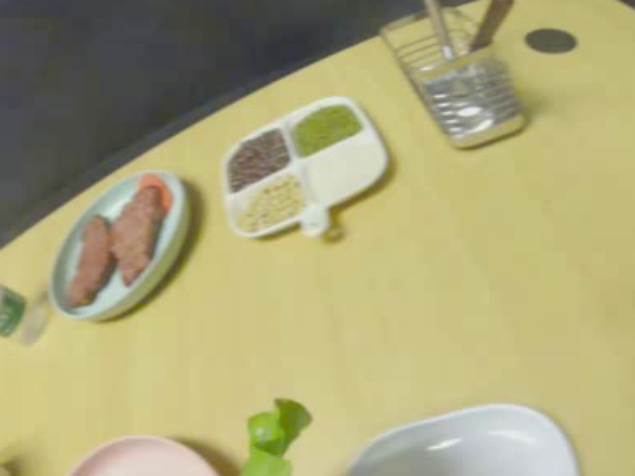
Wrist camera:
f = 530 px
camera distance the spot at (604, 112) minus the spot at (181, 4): -208 mm
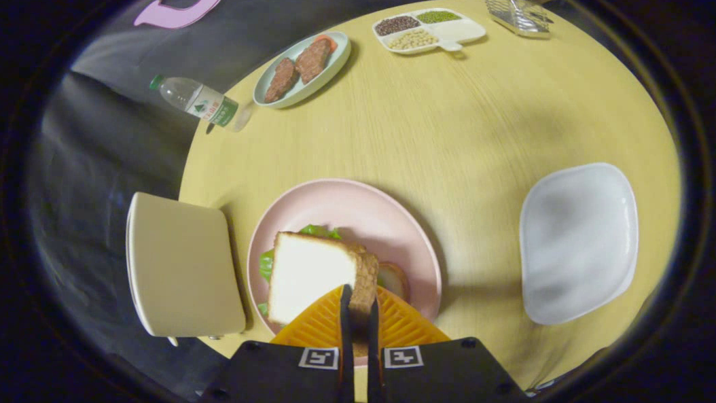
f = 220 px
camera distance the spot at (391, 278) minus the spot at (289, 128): -148 mm
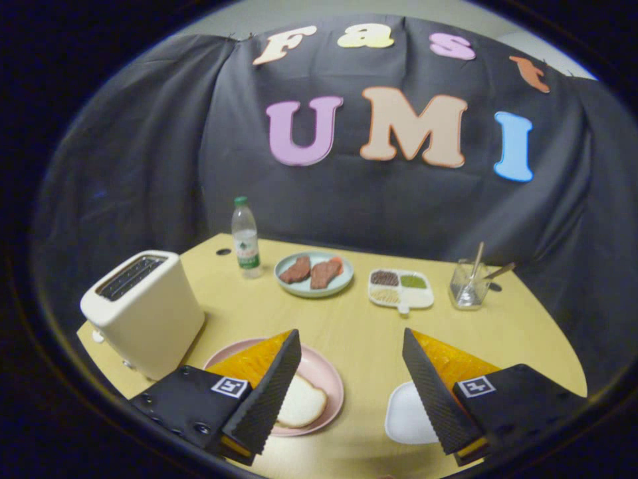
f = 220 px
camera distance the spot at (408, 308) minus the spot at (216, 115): -371 mm
